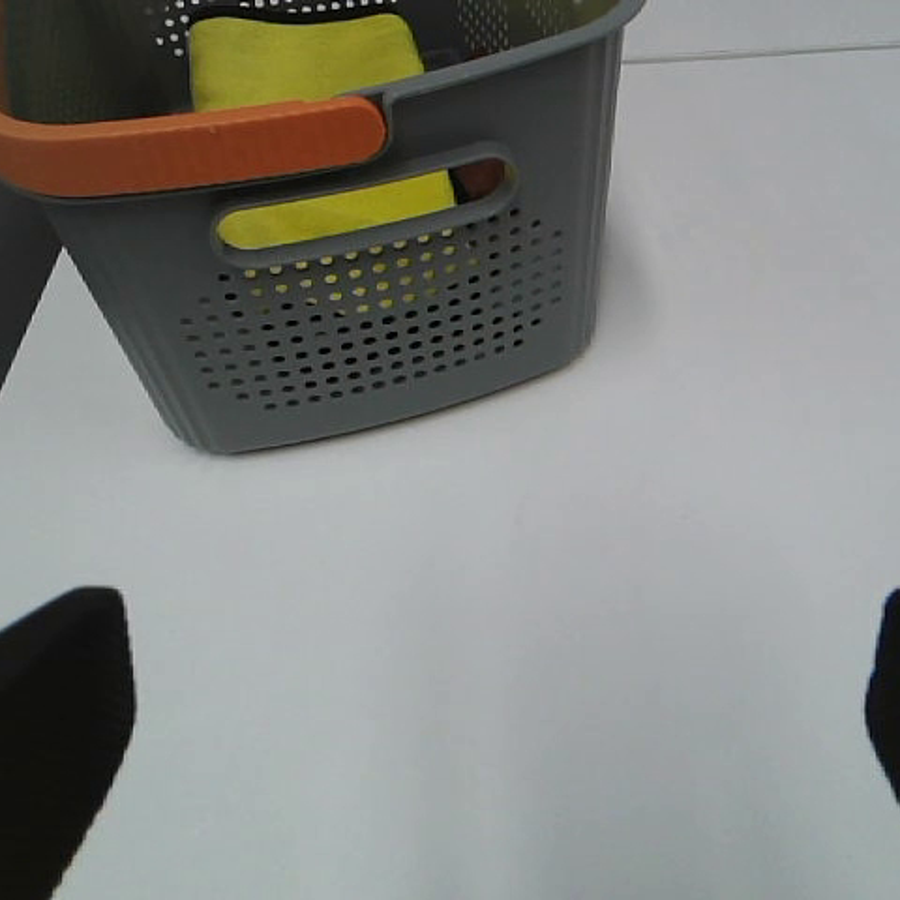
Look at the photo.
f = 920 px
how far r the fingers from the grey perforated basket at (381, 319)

302 millimetres.

